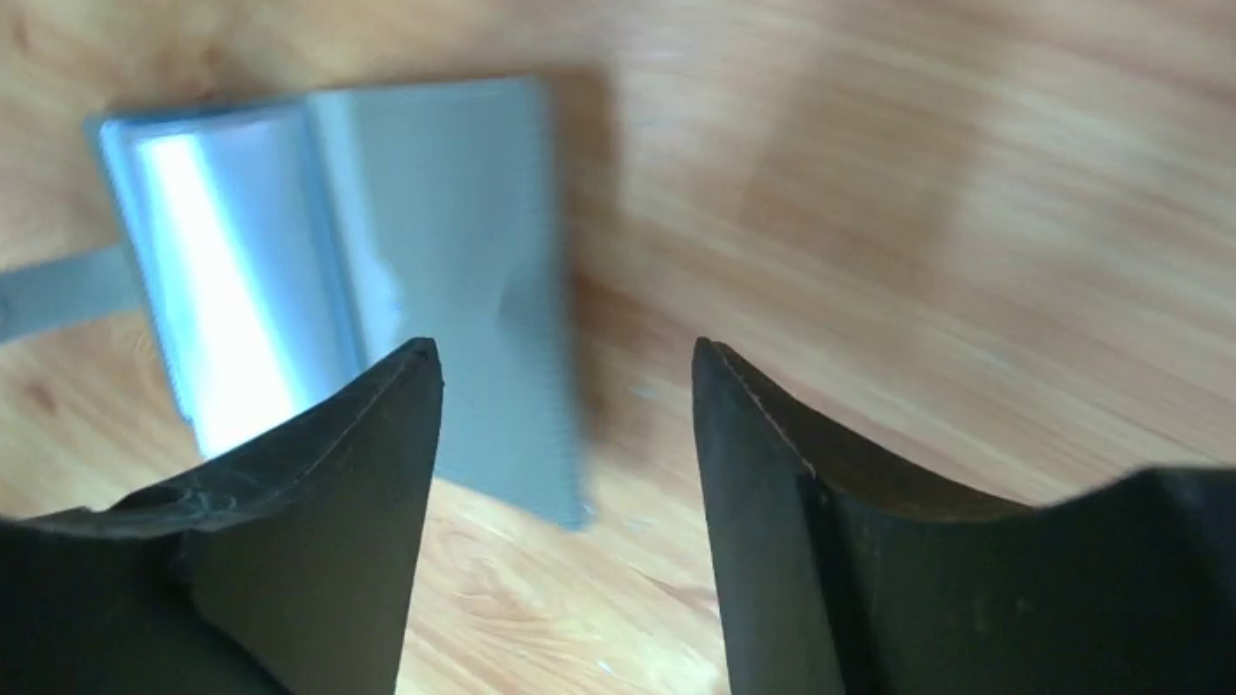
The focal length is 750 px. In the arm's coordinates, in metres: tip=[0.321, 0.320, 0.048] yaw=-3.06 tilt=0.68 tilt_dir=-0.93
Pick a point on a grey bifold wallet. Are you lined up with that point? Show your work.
Grey bifold wallet: pixel (342, 214)
Going straight down, the gripper lands at: (598, 305)
Gap right in the image: about -0.064 m
Gap up in the image: about 0.019 m
Image right, in the arm's axes = (cos(yaw), sin(yaw)) = (cos(-3.06), sin(-3.06)) = (-0.997, -0.082)
Image up, in the arm's axes = (-sin(yaw), cos(yaw)) = (0.082, -0.997)
Move = gap right * image right + gap up * image up = -0.064 * (-0.997, -0.082) + 0.019 * (0.082, -0.997) = (0.065, -0.014) m
Target = tip + move = (0.321, 0.320) + (0.065, -0.014) = (0.386, 0.306) m
Distance to move = sqrt(0.065^2 + (-0.014)^2) = 0.066 m
Lined up (within 0.02 m)? 0.066 >= 0.02, so no
